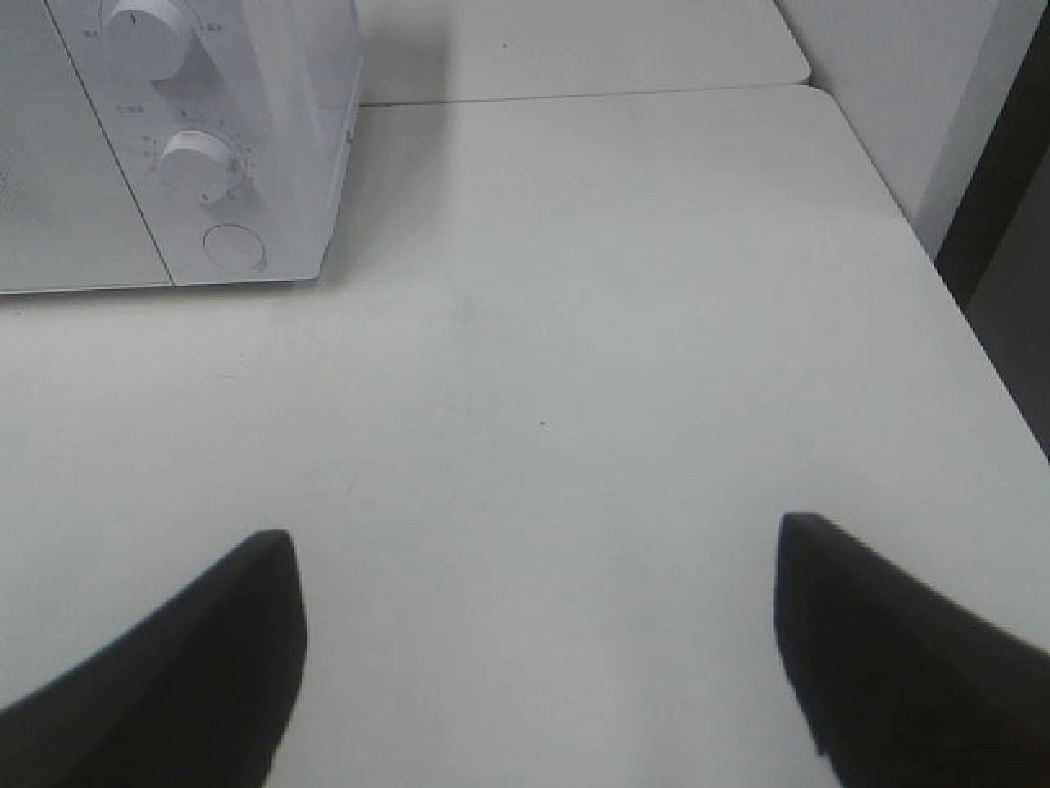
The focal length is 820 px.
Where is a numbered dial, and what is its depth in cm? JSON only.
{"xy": [202, 171], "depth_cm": 44.3}
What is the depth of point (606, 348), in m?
0.502
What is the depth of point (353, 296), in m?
0.527
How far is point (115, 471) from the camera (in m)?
0.432
